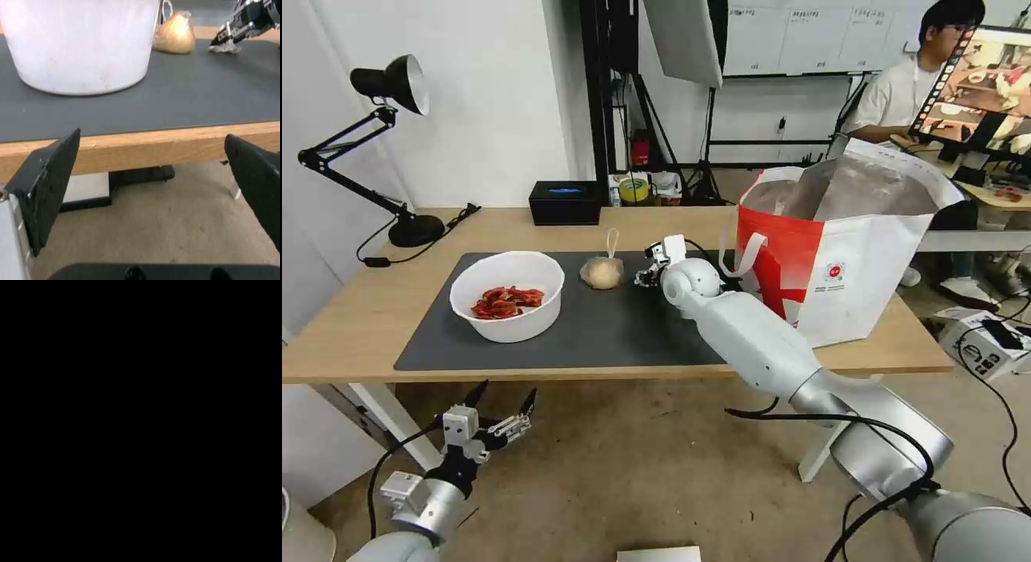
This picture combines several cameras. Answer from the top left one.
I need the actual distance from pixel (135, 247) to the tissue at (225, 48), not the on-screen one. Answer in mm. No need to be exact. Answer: About 796 mm
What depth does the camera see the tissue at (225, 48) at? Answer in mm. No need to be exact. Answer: About 417 mm
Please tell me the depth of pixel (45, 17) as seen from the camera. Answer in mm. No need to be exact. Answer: About 173 mm
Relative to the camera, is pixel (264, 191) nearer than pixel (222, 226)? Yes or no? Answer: Yes
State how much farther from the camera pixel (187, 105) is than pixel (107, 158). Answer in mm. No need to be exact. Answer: About 54 mm
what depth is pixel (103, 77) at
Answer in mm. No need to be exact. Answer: About 212 mm
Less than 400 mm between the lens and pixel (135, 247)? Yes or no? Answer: No
